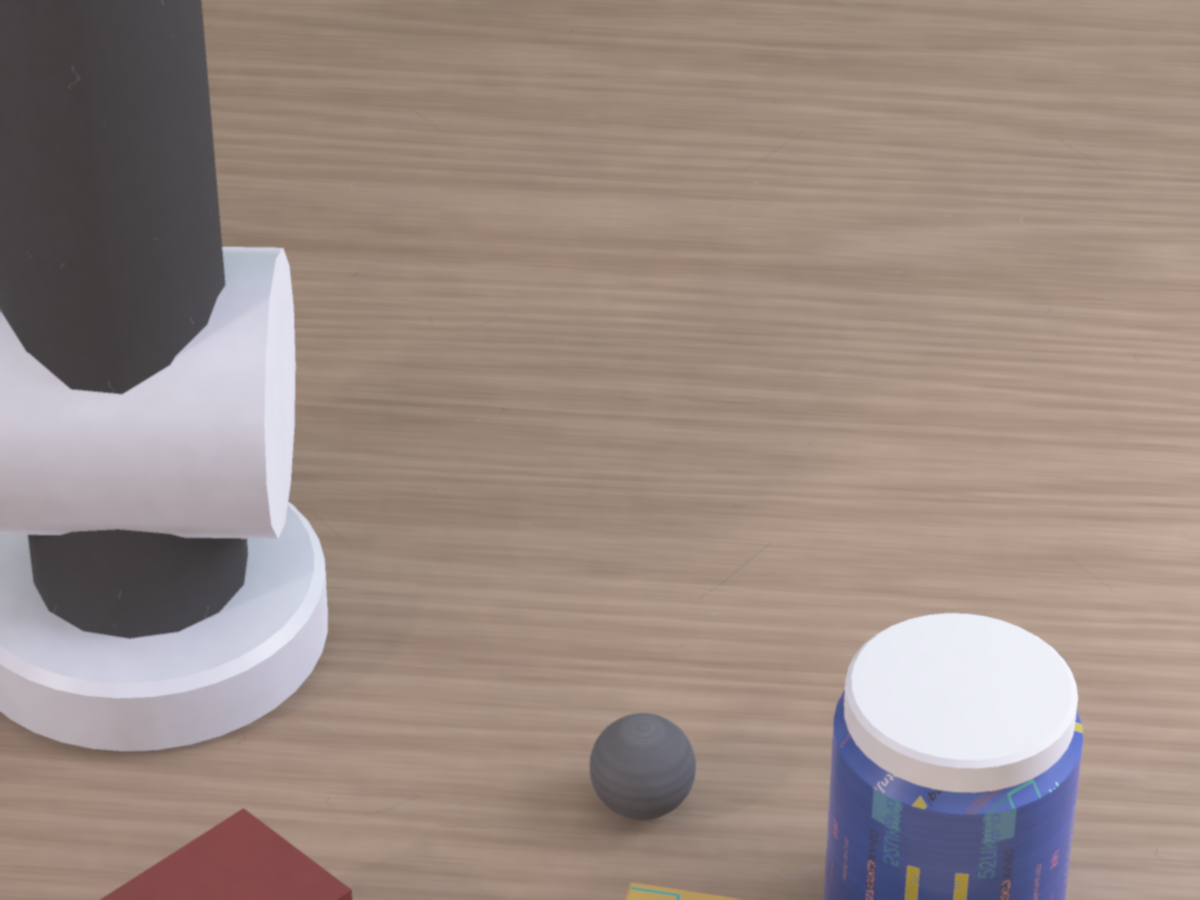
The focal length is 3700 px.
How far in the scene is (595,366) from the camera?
161.1cm

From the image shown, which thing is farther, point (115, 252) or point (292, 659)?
point (292, 659)

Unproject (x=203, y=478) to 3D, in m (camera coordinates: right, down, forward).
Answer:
(-0.145, 0.010, 1.349)

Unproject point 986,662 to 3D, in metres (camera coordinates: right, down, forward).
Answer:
(0.133, 0.073, 1.277)

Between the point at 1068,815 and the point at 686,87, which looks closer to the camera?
the point at 1068,815

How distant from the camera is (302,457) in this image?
61.40 inches

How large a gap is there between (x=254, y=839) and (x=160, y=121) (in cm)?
25.4

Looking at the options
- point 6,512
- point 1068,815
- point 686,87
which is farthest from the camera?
point 686,87

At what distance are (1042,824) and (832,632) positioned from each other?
22.4 centimetres

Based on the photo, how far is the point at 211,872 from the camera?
1.291m

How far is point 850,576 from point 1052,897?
236 mm

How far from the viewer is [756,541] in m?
1.516

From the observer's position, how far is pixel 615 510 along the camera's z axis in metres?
1.532

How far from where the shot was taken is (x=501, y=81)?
1.792 meters

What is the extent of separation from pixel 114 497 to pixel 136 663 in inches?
3.07

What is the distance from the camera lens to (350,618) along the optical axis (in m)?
1.478

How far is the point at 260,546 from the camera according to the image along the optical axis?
4.784ft
